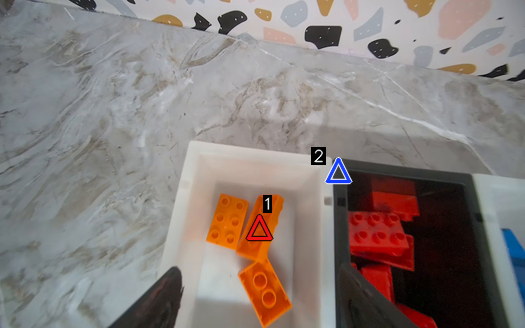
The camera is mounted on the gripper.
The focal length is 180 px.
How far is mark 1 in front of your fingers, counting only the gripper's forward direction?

7.9 centimetres

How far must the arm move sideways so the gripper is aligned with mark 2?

right 6.6 centimetres

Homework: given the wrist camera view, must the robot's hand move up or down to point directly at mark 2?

up

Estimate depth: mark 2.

14.9 centimetres

